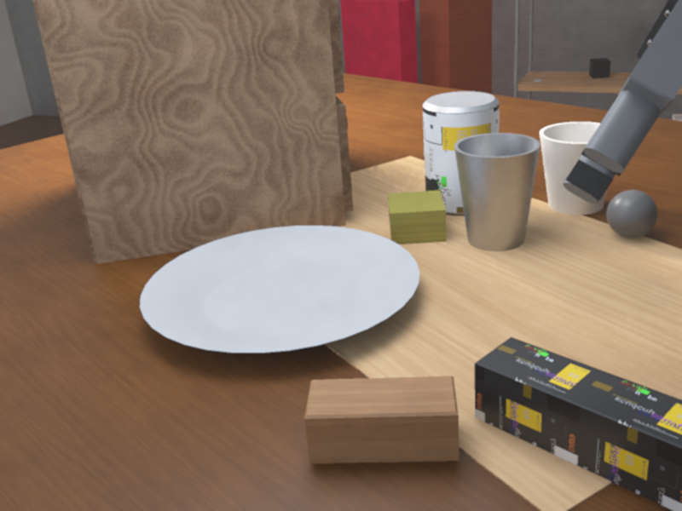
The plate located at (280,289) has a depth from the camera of 63.7 cm.
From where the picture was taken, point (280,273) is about 66.4 cm away.
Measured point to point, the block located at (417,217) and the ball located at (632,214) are 18.6 cm apart.
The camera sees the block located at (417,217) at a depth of 69.9 cm.
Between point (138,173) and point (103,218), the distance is 5.5 cm.
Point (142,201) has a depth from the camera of 71.0 cm.
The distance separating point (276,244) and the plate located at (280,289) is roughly 7.7 cm.
